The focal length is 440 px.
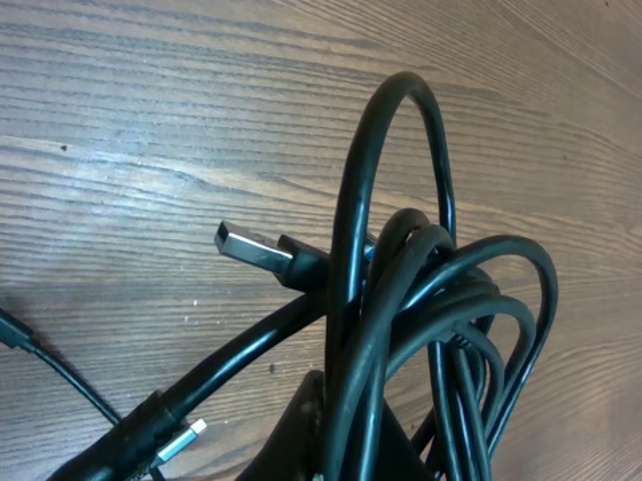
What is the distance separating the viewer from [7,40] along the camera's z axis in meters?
0.221

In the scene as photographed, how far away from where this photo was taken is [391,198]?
1.174 feet

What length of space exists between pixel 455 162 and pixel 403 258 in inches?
13.60

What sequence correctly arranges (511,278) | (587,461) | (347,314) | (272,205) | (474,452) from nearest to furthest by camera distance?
(347,314)
(474,452)
(272,205)
(511,278)
(587,461)

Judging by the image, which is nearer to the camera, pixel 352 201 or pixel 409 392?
pixel 352 201

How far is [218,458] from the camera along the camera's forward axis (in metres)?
0.279

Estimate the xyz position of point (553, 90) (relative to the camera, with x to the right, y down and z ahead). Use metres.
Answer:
(0.279, -0.181, 0.503)

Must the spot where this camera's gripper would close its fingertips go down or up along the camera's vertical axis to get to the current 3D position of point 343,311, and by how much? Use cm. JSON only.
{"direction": "up", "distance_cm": 2.1}

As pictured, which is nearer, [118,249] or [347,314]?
[347,314]

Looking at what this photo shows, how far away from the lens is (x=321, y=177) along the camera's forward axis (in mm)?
321

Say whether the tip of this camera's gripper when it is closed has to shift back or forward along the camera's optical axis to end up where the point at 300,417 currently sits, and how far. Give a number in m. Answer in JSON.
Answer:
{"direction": "back", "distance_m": 0.024}

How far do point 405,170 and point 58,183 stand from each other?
0.251m

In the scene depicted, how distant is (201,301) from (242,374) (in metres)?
0.057

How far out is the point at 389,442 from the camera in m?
0.063

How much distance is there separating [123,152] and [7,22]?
0.255 feet

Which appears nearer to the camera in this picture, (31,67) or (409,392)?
(31,67)

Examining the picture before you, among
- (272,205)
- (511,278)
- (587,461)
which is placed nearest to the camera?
(272,205)

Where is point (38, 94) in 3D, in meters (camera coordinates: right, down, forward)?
(-0.143, -0.074, 0.228)

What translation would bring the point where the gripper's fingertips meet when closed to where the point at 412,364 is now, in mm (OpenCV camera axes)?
(75, 74, 278)

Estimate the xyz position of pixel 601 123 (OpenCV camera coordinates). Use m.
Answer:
(0.386, -0.161, 0.572)

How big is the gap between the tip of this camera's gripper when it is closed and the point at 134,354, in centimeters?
19.4

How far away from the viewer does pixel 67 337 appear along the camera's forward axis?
0.235m

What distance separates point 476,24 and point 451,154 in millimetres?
140

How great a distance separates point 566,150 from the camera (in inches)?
20.41

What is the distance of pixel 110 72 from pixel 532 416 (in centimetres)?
51.7

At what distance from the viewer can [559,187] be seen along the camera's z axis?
510 mm

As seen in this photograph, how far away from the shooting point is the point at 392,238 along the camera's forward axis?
0.092 m
